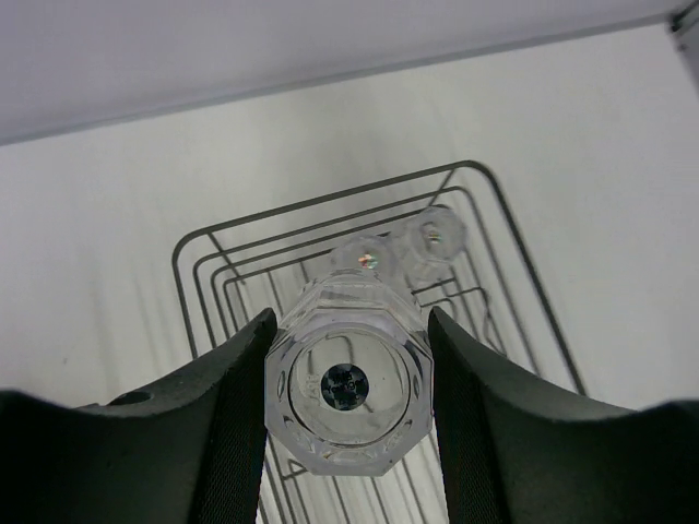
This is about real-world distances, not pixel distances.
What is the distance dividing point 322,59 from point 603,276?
1.244 ft

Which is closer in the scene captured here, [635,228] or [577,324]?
[577,324]

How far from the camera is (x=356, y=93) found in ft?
1.51

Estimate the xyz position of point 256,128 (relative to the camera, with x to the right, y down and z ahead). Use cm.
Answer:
(-10.0, -13.7, 43.1)

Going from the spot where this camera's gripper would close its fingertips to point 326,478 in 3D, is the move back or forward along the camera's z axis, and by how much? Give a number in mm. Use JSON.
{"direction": "forward", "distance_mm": 220}

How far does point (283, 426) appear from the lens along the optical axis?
11.6 centimetres

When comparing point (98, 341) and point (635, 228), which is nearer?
point (98, 341)

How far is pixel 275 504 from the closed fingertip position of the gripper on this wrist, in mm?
289

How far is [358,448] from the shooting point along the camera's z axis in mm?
115

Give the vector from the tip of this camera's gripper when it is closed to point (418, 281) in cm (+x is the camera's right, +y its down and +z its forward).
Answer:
(6.1, -0.2, 25.4)

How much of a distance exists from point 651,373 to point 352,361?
0.47 m

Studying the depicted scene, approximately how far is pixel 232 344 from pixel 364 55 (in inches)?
16.71

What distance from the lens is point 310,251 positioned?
41.1 centimetres

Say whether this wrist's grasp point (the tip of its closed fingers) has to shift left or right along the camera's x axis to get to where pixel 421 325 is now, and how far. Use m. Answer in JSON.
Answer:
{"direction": "right", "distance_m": 0.022}

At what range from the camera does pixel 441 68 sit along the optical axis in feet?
1.59

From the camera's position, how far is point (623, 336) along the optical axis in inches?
17.85

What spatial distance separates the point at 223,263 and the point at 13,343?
0.592 ft

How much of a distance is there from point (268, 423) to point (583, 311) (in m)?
0.43

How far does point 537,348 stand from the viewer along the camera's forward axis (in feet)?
1.42

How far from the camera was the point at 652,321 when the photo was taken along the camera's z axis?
0.46m

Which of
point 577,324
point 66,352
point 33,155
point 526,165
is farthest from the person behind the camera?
point 526,165

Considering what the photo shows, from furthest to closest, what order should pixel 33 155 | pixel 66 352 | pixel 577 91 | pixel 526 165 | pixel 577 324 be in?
pixel 577 91
pixel 526 165
pixel 577 324
pixel 33 155
pixel 66 352

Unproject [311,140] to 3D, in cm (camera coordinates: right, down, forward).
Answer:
(-4.5, -12.7, 43.8)

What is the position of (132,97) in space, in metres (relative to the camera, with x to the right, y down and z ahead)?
(-0.210, -0.157, 0.400)

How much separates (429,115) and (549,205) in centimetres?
16.6

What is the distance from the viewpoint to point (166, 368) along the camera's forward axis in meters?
0.37

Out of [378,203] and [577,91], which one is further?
[577,91]
